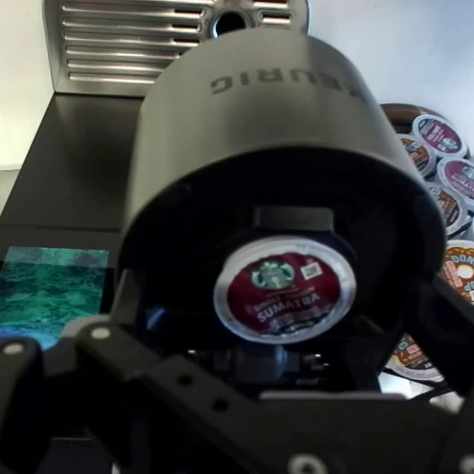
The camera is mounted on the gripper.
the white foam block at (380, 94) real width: white foam block not found
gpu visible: false
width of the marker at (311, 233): not found
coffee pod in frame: true
